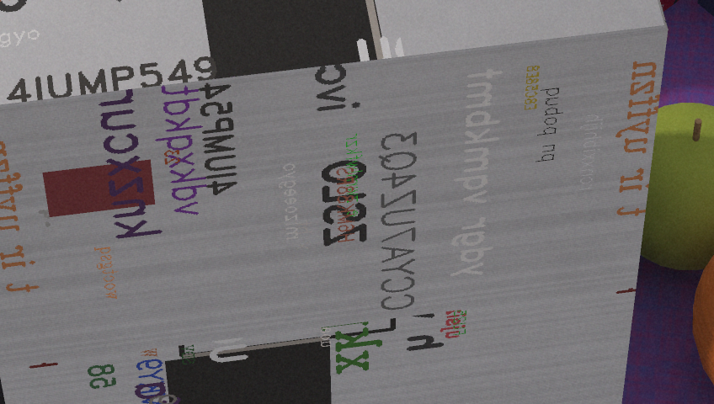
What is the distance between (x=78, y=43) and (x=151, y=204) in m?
0.05

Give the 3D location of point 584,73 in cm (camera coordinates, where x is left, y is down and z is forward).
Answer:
(-5.8, -3.3, 73.5)

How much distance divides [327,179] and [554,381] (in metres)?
0.13

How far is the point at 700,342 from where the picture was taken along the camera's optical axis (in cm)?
99.0

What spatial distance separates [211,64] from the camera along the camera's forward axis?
2.360ft

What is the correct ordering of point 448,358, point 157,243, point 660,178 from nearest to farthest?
1. point 157,243
2. point 448,358
3. point 660,178

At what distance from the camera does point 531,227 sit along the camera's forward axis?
2.580 ft

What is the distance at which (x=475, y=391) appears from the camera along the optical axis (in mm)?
849

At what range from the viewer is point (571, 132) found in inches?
29.71

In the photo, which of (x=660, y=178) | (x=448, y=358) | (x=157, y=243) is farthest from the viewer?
(x=660, y=178)

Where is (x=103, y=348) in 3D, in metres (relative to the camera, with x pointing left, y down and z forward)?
(0.071, 0.041, 0.802)

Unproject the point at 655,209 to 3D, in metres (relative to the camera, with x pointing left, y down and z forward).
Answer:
(-0.106, 0.003, 1.017)

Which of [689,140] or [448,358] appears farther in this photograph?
[689,140]

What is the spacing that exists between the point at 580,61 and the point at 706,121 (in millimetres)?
302

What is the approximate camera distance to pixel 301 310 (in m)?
0.80

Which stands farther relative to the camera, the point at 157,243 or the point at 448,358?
the point at 448,358

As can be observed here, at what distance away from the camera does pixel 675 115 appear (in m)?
1.03

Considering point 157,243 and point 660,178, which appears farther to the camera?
point 660,178

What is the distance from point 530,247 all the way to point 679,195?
23.0 centimetres

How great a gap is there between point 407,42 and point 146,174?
7.7cm

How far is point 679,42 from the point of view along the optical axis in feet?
3.67

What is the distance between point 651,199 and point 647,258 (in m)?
0.03

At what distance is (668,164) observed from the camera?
1016 mm
